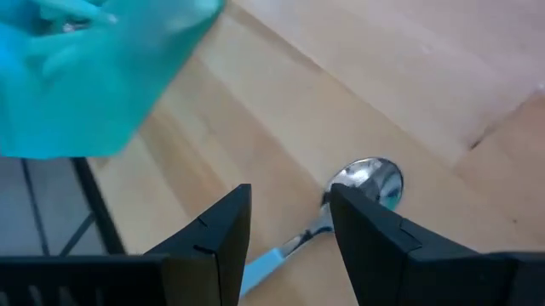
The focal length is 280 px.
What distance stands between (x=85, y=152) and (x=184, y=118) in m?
0.08

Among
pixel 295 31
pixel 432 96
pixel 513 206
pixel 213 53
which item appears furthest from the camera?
pixel 213 53

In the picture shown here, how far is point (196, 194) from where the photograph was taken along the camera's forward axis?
0.18 m

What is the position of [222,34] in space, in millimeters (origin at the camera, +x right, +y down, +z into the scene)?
(-35, -84, 195)

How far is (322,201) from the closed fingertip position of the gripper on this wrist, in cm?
3.3

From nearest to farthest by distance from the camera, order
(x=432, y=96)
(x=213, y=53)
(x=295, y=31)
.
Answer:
1. (x=432, y=96)
2. (x=295, y=31)
3. (x=213, y=53)

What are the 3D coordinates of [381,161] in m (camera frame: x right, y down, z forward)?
(0.050, 0.004, 0.127)

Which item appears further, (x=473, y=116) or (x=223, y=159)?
(x=223, y=159)

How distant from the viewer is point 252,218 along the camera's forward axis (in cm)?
15.6

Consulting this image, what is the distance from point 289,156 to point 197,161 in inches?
2.68

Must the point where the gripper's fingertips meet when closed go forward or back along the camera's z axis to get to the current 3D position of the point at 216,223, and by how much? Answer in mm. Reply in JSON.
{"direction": "back", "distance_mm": 37}

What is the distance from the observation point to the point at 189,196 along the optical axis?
0.601ft

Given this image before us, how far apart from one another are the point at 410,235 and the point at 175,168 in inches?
6.40

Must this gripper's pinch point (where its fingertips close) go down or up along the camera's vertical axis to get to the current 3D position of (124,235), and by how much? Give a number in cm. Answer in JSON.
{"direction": "down", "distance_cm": 4.3}

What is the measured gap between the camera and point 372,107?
13.4 cm

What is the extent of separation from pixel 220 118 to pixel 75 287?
6.03 inches

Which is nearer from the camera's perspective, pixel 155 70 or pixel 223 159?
pixel 223 159

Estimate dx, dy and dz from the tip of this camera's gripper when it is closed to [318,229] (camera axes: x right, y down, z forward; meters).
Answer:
(0.012, 0.018, 0.025)

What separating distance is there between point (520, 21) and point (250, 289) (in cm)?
17.1

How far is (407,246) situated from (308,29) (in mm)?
136

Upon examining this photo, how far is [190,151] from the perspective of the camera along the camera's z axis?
0.19 m

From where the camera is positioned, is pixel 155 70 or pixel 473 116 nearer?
pixel 473 116

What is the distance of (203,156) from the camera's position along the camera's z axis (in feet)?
0.60

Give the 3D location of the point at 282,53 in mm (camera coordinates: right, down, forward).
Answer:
(6, -61, 167)

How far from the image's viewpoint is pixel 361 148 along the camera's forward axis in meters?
0.13

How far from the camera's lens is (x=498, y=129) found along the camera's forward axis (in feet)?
0.35

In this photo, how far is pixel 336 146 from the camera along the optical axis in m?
0.14
